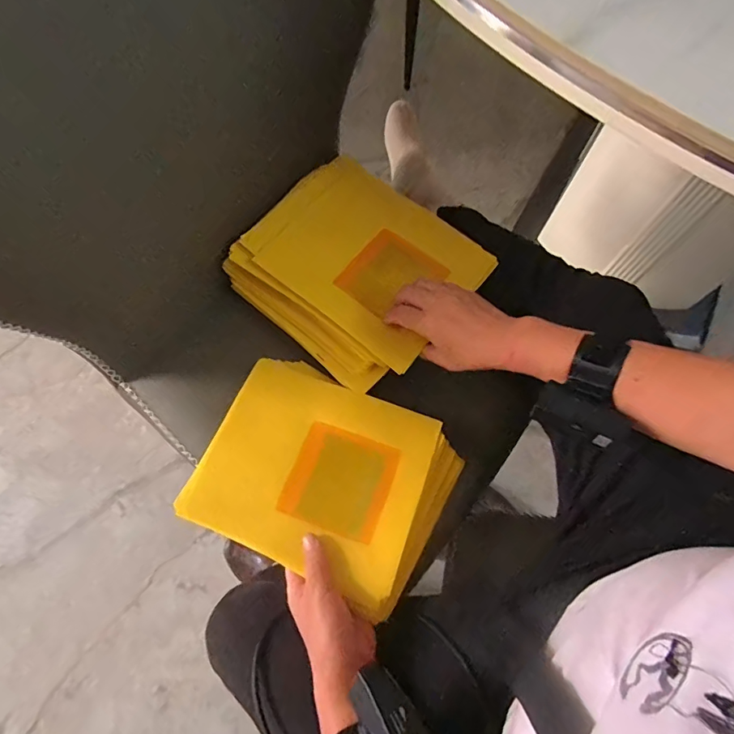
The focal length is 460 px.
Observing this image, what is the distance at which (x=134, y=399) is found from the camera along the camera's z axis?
1.790 feet

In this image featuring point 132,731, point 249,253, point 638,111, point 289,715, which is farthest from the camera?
point 132,731

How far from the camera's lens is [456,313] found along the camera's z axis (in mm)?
445

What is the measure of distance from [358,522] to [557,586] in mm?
188

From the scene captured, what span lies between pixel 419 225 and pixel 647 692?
0.49 meters

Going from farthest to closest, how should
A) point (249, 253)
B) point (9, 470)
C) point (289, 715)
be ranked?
point (9, 470)
point (249, 253)
point (289, 715)

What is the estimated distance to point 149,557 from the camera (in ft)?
2.99

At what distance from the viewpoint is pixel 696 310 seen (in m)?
1.14

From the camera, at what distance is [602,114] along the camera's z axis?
0.36 metres

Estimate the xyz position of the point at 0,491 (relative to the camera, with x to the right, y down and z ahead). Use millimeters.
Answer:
(-733, 249, 915)

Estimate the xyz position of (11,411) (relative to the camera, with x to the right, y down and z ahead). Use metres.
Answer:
(-0.781, 0.097, 1.006)

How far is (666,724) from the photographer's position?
198 mm

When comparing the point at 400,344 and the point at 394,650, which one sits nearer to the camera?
the point at 394,650

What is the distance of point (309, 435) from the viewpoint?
0.50 meters

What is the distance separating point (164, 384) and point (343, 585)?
0.31 metres

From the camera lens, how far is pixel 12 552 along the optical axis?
2.893 ft

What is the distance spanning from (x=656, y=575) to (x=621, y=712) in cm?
11.8

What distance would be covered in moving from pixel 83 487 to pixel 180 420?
1.821 ft

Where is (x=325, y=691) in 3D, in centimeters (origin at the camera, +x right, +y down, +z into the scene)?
(-3.2, 25.2, 35.6)

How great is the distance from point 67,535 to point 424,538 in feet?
2.63

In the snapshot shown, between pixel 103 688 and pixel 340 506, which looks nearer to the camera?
pixel 340 506

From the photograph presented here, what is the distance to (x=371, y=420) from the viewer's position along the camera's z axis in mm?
511

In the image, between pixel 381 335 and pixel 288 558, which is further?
pixel 381 335
